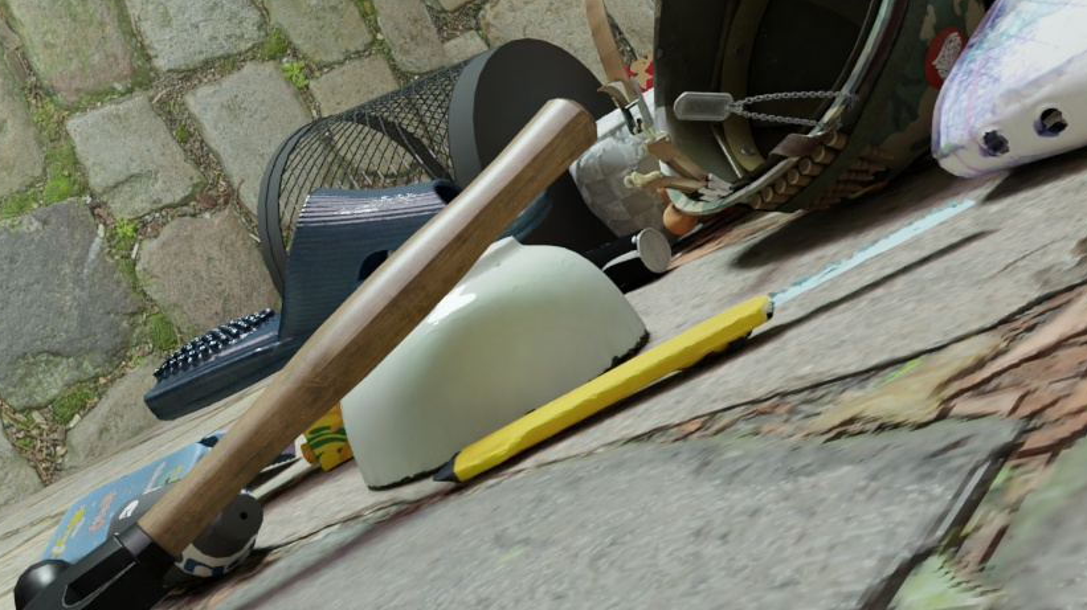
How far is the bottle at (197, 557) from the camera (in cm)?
55.4
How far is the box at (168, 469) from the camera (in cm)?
82.2
